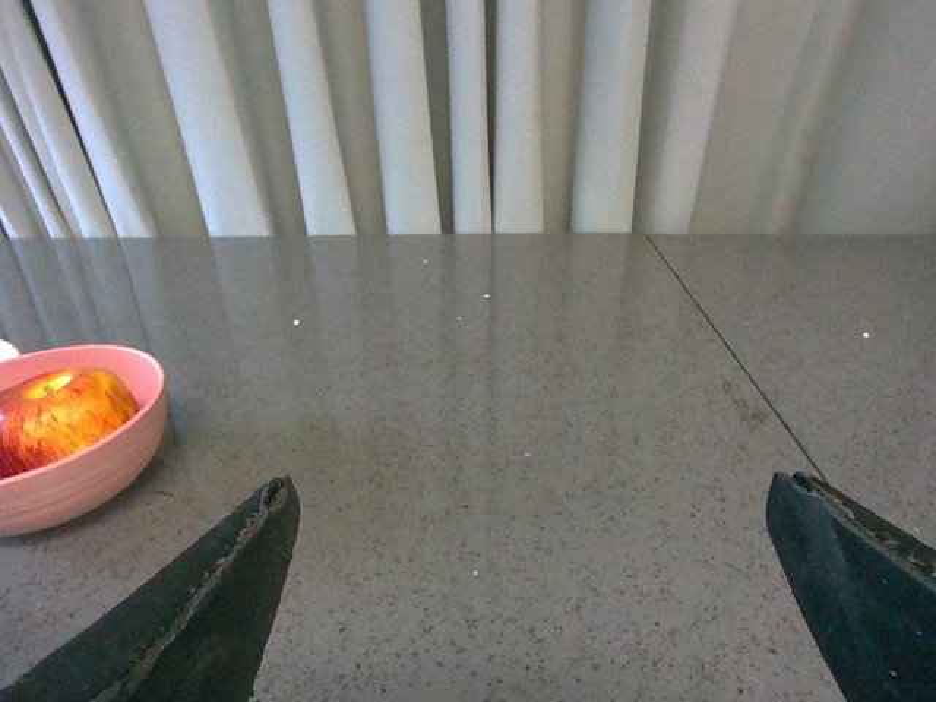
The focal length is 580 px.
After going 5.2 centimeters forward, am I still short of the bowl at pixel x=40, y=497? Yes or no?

yes

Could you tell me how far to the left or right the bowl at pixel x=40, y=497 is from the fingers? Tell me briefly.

21.2 centimeters left.

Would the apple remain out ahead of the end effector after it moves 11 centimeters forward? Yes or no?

yes

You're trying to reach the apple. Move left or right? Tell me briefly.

My answer: left.

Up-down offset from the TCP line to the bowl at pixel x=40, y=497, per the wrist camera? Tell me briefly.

Just 12.5 centimeters down.

